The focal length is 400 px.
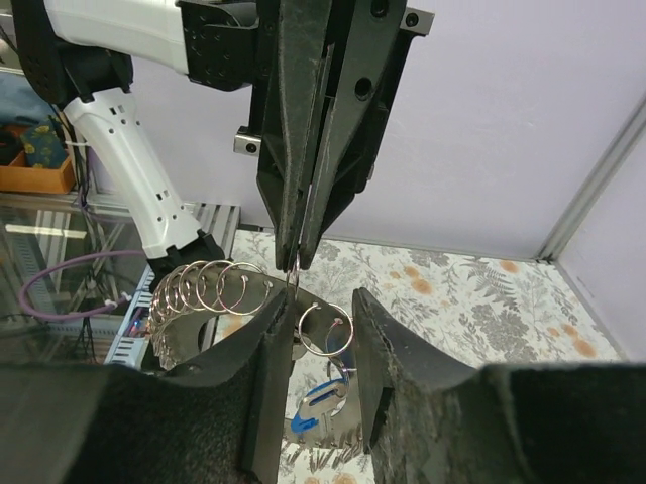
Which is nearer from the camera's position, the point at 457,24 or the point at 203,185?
the point at 457,24

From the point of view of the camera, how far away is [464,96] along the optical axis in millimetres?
705

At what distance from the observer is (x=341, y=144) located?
164 millimetres

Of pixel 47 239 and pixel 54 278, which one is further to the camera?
pixel 47 239

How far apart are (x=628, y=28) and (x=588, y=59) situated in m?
0.064

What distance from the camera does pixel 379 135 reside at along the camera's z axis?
0.677ft

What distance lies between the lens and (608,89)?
70.1 cm

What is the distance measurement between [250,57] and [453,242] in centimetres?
75.5

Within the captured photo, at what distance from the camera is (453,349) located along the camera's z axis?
0.641 metres

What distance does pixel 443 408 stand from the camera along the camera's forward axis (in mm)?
43

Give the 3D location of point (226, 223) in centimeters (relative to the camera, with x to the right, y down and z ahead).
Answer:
(-19.9, -4.6, 78.8)

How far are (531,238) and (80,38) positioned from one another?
0.921 metres

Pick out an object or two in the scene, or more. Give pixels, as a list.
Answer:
- keyring (324,306)

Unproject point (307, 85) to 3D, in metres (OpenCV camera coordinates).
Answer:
(-0.008, -0.067, 0.164)

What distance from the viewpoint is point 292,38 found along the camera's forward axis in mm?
162

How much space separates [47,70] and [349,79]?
1.233 feet

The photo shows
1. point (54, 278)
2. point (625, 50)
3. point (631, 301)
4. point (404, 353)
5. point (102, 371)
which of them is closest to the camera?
point (102, 371)

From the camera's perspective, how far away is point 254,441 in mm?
64
